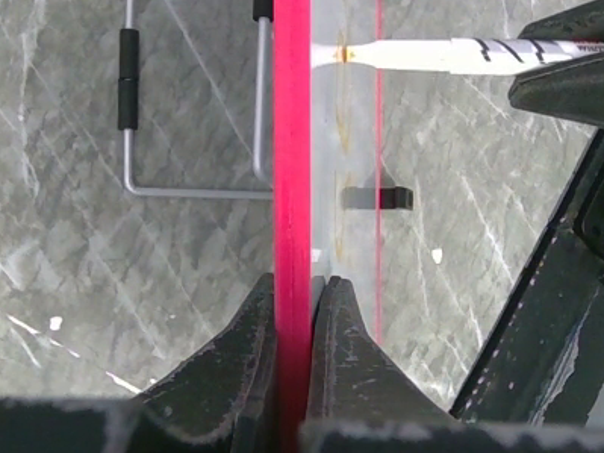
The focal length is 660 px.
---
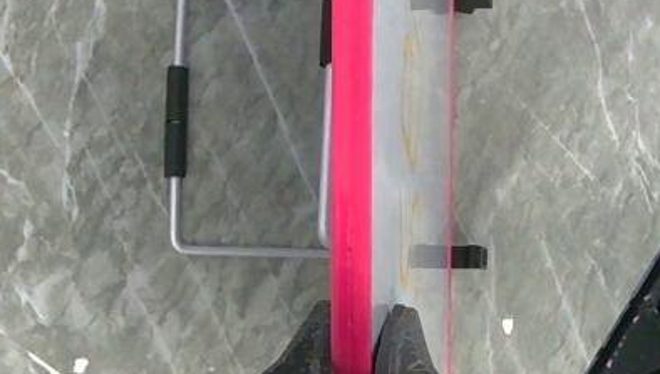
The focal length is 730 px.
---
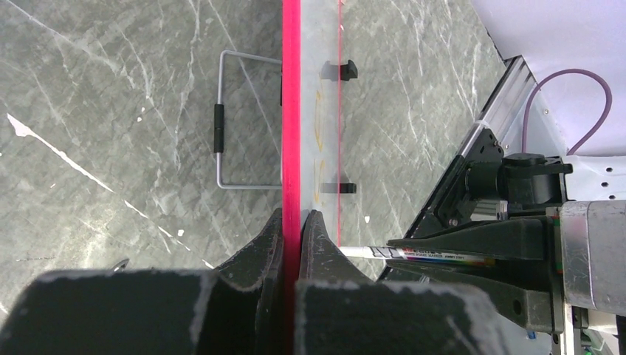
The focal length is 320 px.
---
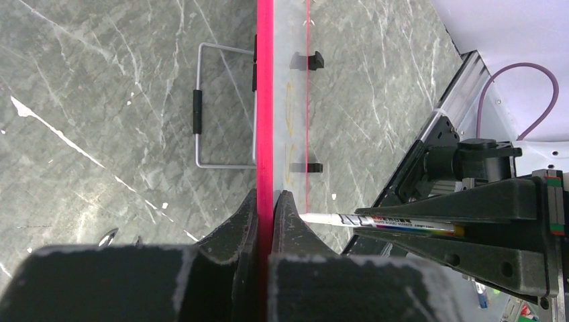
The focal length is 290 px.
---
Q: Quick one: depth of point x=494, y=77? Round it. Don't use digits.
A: Sixty-four centimetres.
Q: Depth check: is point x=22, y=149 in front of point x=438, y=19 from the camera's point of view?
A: Yes.
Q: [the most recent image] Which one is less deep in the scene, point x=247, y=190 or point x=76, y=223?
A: Point x=76, y=223.
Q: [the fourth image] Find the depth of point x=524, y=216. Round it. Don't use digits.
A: Fifteen centimetres.
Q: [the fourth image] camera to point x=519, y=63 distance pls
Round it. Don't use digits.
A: Sixty centimetres.
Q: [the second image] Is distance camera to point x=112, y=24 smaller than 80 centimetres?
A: Yes.
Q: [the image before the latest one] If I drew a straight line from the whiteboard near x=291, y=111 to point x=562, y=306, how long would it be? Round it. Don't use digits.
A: Seventeen centimetres.
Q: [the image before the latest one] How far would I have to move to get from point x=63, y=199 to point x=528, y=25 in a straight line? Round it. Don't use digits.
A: Seventy-five centimetres.
